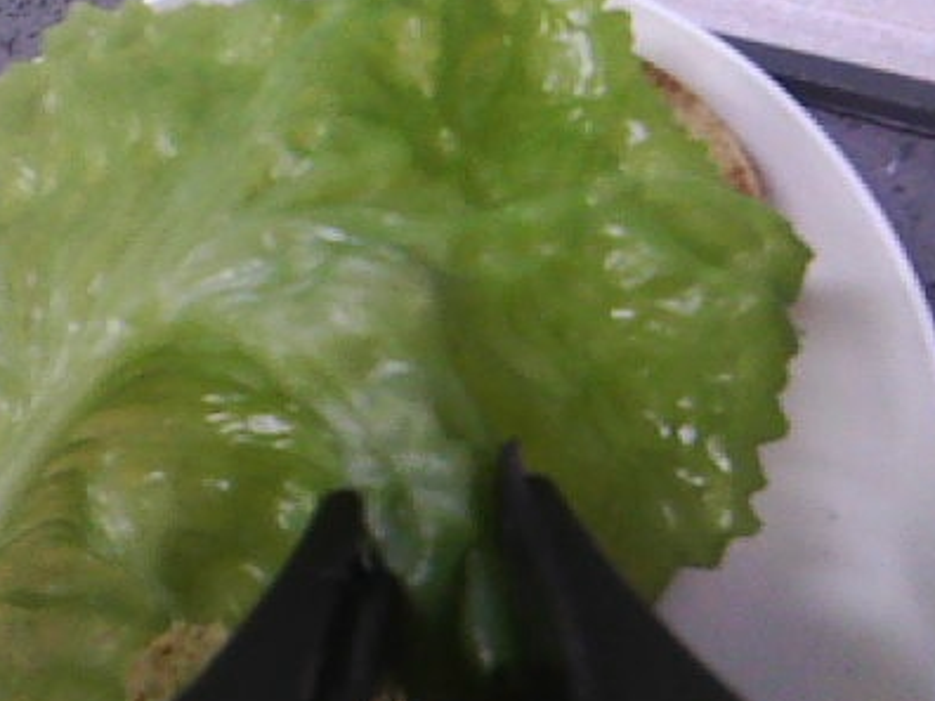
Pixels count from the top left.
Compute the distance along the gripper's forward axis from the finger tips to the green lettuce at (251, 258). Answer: Approximately 0.012 meters.
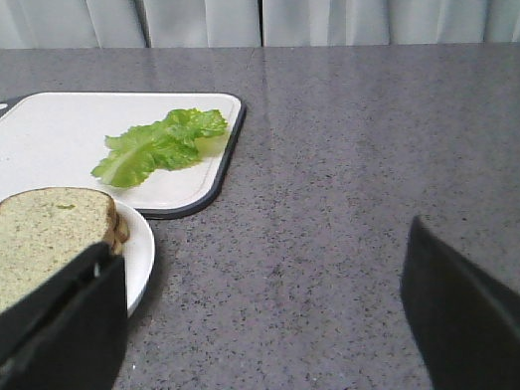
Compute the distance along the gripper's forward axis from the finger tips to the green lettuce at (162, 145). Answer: Approximately 0.378 meters.
